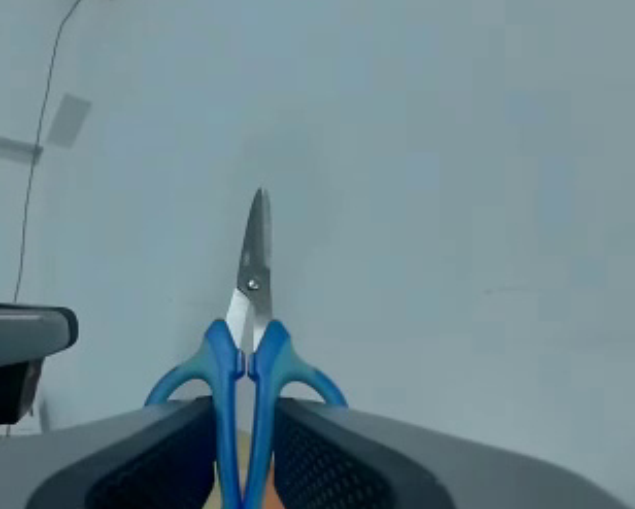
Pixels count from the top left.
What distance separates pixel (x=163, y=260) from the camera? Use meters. About 0.645m.
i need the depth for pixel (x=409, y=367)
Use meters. About 0.447m.
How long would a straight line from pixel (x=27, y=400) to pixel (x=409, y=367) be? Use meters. About 0.452m.
